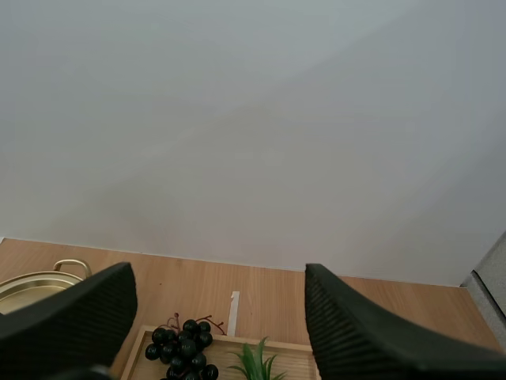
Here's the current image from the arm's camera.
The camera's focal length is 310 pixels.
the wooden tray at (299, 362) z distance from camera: 433 millimeters
